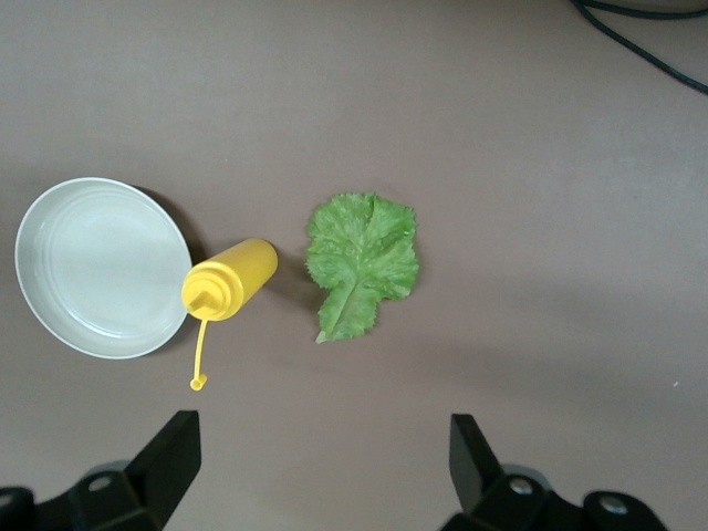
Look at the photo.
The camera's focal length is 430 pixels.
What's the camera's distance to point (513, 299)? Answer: About 45.0 cm.
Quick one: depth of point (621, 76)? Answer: About 39.7 cm.
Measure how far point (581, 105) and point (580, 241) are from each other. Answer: About 13.2 cm.
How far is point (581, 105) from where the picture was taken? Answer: About 40.5 cm.
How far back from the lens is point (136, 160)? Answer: About 45.1 cm.
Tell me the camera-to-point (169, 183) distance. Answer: About 45.3 cm.
